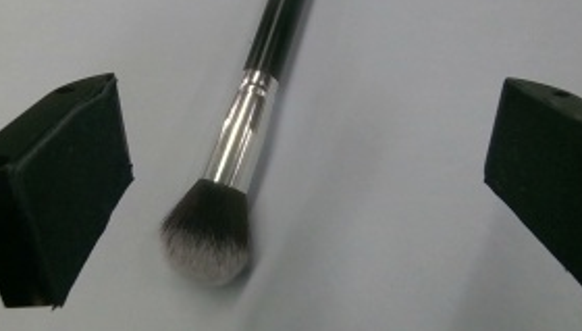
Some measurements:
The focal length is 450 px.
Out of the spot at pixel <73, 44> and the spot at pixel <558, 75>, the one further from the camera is the spot at pixel <73, 44>.
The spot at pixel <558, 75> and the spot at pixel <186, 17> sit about 0.170 m from each other.
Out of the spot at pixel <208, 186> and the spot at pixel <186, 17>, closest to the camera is the spot at pixel <208, 186>.
